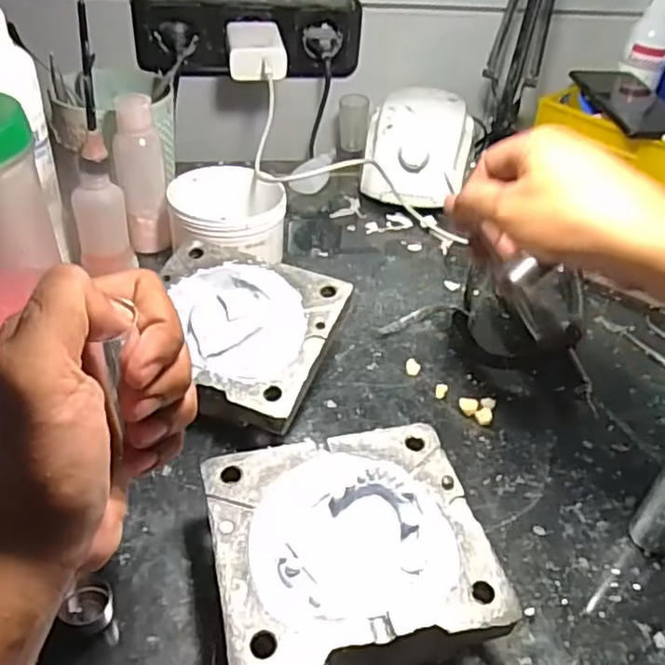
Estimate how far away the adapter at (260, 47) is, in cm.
63.3
